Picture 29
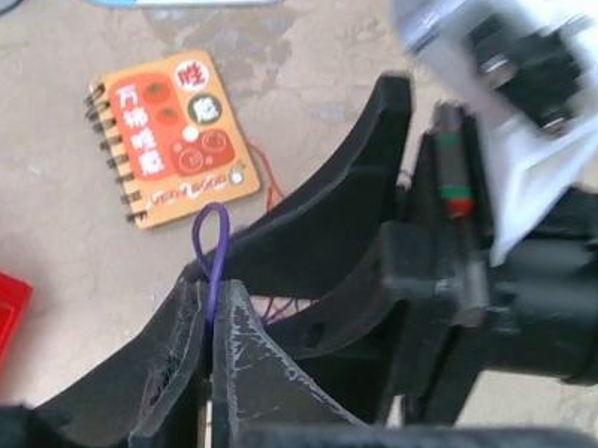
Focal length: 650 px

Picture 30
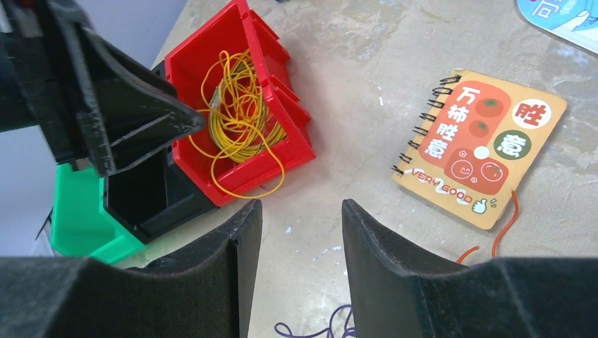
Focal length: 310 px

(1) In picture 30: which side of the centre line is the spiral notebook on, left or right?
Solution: right
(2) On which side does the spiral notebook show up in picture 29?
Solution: left
